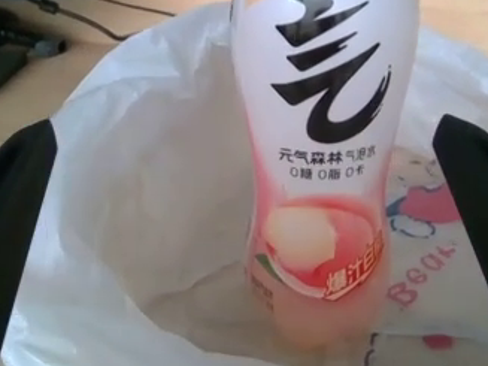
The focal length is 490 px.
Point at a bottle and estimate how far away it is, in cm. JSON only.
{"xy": [326, 17], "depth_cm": 13.2}
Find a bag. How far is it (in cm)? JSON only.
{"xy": [160, 278], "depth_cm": 25.6}
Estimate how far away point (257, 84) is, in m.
0.152
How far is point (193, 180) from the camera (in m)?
0.263
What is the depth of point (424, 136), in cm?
32.2
